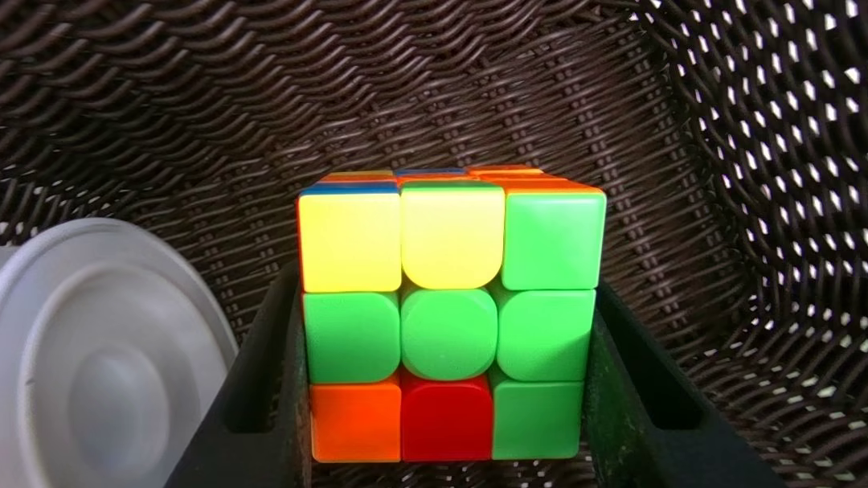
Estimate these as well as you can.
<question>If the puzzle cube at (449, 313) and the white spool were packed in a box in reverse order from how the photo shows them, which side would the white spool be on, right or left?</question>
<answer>right</answer>
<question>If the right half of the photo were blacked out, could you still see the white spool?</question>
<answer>yes</answer>
